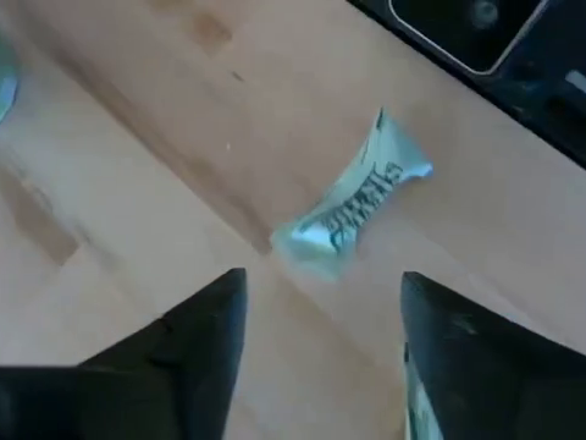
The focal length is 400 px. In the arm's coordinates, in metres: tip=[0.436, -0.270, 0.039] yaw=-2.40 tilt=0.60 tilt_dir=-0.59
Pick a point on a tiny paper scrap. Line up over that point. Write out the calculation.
Tiny paper scrap: at (314, 240)
Spot straight below the gripper: (337, 297)
Gap right in the image: about -0.007 m
Gap up in the image: about 0.020 m
Image right, in the arm's axes = (cos(yaw), sin(yaw)) = (cos(-2.40), sin(-2.40)) = (-0.737, -0.675)
Image up, in the arm's axes = (-sin(yaw), cos(yaw)) = (0.675, -0.737)
Move = gap right * image right + gap up * image up = -0.007 * (-0.737, -0.675) + 0.020 * (0.675, -0.737) = (0.019, -0.010) m
Goal = tip + move = (0.436, -0.270) + (0.019, -0.010) = (0.455, -0.280) m
Distance to move = sqrt(0.019^2 + (-0.010)^2) = 0.021 m
Already lined up (within 0.02 m)? 0.021 >= 0.02, so no
